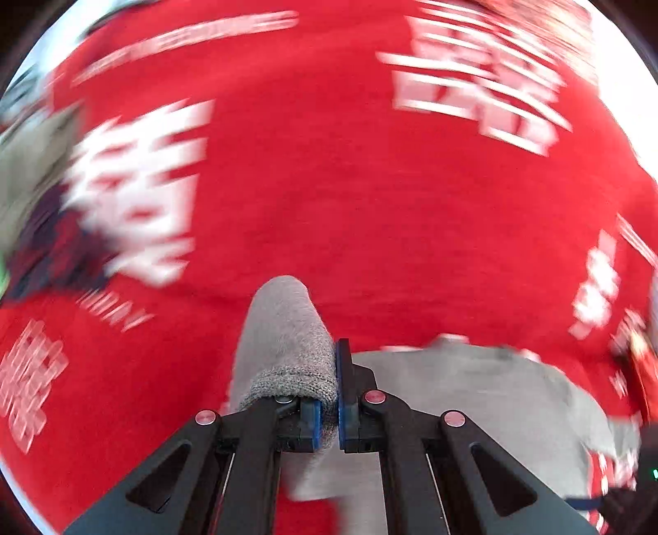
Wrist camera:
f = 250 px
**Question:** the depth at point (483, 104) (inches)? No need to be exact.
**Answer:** Its depth is about 7 inches.

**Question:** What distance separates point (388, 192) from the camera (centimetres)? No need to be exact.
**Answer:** Approximately 21 centimetres.

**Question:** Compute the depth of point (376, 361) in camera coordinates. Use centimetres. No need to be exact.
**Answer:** Approximately 24 centimetres.

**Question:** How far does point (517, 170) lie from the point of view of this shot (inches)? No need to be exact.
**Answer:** Around 7 inches.

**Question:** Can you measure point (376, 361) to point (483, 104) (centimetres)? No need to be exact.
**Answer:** Around 28 centimetres, point to point.

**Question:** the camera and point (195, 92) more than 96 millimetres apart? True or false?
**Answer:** True

